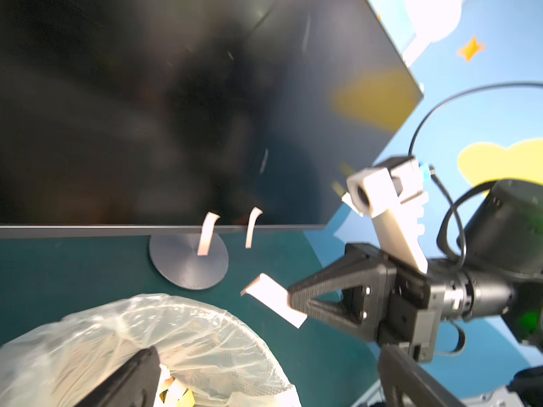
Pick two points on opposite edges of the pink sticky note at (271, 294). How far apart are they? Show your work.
True span: about 5.7 cm
Edge pixels: (251, 283), (307, 316)
Apparent span = sqrt((307 - 251)^2 + (316 - 283)^2) = 65 px
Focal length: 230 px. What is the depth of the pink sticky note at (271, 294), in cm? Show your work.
Depth = focal length * true span / apparent span = 230 * 5.7 / 65 = 20.2 cm
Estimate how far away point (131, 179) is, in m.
0.259
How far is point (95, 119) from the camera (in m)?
0.205
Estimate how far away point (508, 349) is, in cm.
57.1
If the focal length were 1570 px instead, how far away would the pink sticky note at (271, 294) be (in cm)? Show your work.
Depth = focal length * true span / apparent span = 1570 * 5.7 / 65 = 137.7 cm
